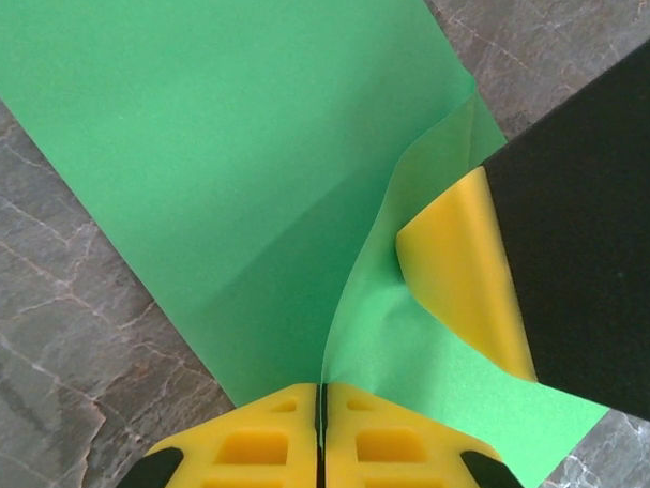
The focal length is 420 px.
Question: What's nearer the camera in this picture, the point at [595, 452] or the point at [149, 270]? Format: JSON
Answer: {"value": "point at [149, 270]"}

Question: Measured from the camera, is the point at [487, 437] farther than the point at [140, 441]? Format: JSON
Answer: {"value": true}

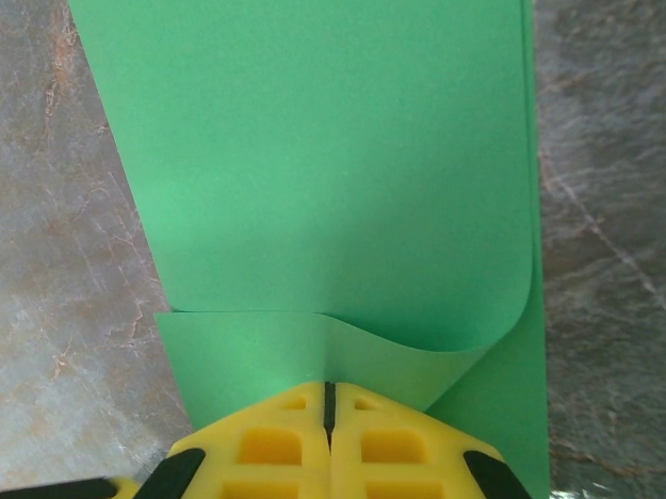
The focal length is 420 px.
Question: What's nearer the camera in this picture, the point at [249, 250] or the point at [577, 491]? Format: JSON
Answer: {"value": "point at [577, 491]"}

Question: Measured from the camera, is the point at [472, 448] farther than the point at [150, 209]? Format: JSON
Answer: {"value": false}

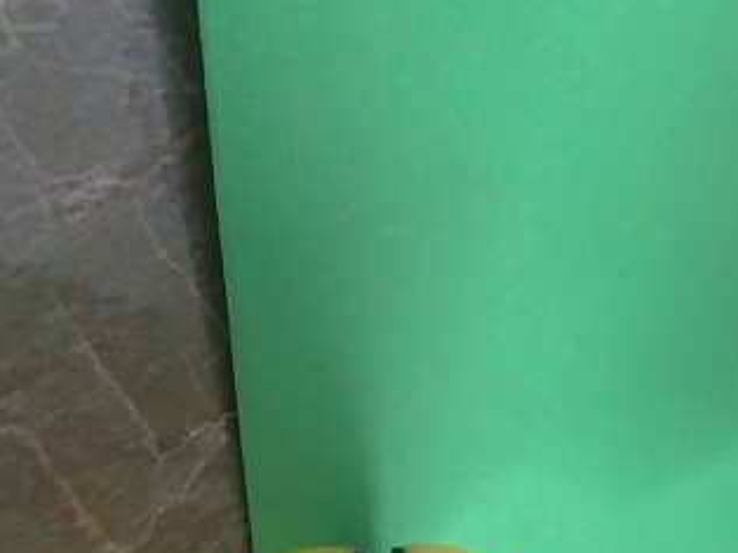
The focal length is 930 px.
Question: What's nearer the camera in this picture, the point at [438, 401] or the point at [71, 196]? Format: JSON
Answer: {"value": "point at [71, 196]"}

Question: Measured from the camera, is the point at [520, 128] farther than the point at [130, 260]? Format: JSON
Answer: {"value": true}

